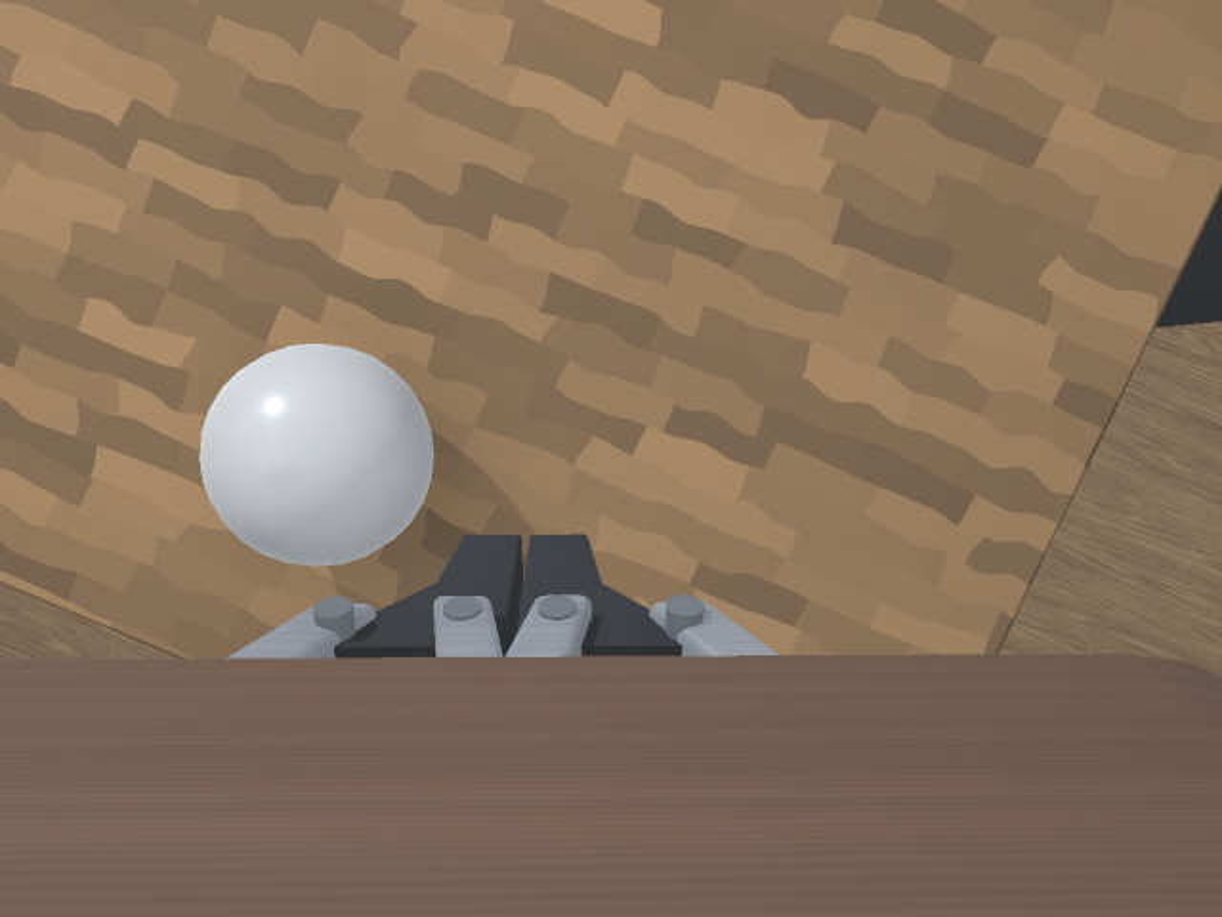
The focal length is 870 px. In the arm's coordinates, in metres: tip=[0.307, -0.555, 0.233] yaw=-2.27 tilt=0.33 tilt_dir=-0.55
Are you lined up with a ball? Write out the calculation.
Ball: pixel (316, 455)
Spot straight below the gripper: (591, 463)
Offset right in the image ≈ -0.070 m
Offset up in the image ≈ 0.008 m
Image right, in the arm's axes = (cos(yaw), sin(yaw)) = (cos(-2.27), sin(-2.27)) = (-0.644, -0.765)
Image up, in the arm's axes = (-sin(yaw), cos(yaw)) = (0.765, -0.644)
Move = offset right × image right + offset up × image up = -0.070 × (-0.644, -0.765) + 0.008 × (0.765, -0.644) = (0.051, 0.048) m
Target = tip + move = (0.307, -0.555) + (0.051, 0.048) = (0.358, -0.507) m
Length of the move = √(0.051² + 0.048²) = 0.070 m
Lined up (within 0.02 m)? 0.070 ≥ 0.02, so no
